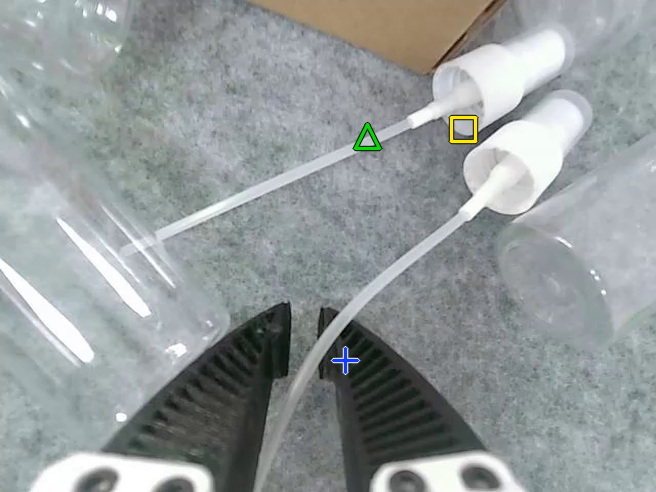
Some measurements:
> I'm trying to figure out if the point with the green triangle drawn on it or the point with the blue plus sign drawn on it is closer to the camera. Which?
the point with the blue plus sign drawn on it
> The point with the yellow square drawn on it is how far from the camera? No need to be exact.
17 cm
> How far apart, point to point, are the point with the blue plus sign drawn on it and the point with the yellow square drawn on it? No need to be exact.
10 cm
